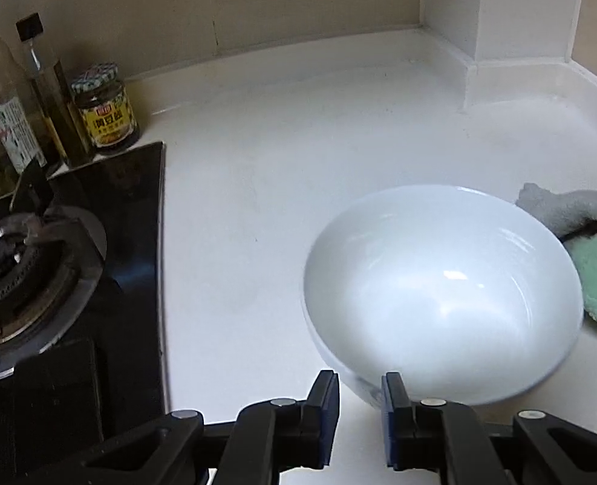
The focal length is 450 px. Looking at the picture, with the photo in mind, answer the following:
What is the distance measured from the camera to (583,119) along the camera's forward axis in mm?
450

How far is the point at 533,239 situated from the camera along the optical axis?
0.255 metres

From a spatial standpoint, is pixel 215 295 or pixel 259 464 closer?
pixel 259 464

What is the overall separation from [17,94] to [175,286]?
1.058 ft

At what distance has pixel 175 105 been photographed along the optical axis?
1.859 feet

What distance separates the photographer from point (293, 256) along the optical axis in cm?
35.1

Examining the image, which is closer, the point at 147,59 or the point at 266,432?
the point at 266,432

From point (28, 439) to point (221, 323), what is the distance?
16.7 centimetres

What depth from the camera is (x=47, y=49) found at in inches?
16.24

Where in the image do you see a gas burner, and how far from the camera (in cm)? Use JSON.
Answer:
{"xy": [11, 276], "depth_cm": 31.7}

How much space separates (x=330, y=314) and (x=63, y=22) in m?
0.496

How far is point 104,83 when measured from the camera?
455 millimetres

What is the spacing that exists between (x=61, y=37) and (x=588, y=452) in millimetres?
625

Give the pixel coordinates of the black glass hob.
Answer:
[123, 222]

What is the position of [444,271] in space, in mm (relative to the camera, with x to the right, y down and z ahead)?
(101, 20, 301)

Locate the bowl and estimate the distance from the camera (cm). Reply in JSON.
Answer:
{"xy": [443, 294], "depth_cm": 29.7}

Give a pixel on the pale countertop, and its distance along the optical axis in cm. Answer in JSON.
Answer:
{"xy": [268, 198], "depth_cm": 40.5}

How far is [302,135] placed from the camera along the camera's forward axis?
471 millimetres

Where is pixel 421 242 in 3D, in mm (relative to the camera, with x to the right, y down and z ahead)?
(84, 0, 300)

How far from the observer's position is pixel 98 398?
26.4 centimetres

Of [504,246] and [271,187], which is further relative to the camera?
[271,187]
